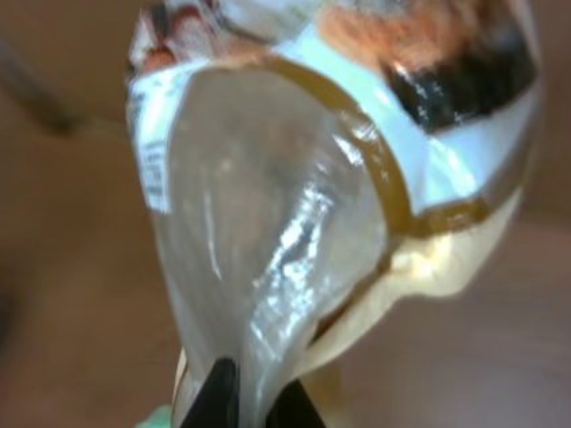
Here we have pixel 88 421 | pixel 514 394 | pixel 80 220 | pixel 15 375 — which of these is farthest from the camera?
pixel 80 220

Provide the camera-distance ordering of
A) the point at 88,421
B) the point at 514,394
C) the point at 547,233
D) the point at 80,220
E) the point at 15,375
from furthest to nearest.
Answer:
the point at 80,220, the point at 15,375, the point at 88,421, the point at 547,233, the point at 514,394

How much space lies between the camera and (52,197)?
740mm

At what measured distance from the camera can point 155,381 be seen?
1.690ft

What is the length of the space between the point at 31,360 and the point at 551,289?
2.095 ft

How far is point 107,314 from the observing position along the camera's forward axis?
583 mm

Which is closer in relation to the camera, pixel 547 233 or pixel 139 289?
pixel 547 233

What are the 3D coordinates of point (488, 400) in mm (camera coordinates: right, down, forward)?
(188, 173, 411)

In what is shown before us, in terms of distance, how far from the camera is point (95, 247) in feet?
2.14

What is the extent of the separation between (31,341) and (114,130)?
38.2cm

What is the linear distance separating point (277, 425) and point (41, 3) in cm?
63.1

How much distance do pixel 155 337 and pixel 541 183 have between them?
1.581ft

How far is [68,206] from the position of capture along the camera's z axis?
715 mm

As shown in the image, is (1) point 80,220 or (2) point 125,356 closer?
(2) point 125,356

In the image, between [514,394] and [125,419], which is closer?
[514,394]

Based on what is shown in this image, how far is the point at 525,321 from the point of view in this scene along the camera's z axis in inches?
17.18

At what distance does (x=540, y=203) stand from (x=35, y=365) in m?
0.66

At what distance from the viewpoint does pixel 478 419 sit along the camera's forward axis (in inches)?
15.98

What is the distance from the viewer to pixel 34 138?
84.6 centimetres

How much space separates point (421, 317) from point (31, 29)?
61.5 centimetres

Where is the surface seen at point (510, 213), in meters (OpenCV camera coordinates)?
(0.247, -0.001, 0.492)

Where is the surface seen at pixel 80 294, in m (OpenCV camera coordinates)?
(-0.294, 0.116, 0.615)

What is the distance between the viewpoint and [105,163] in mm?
744
